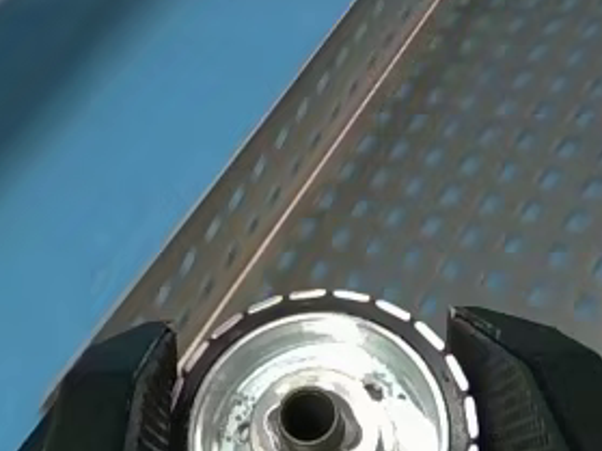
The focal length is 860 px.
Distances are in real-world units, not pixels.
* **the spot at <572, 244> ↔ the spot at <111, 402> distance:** 24.5 cm.
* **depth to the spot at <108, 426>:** 8.0 cm.
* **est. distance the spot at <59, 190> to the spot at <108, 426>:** 37.2 cm.
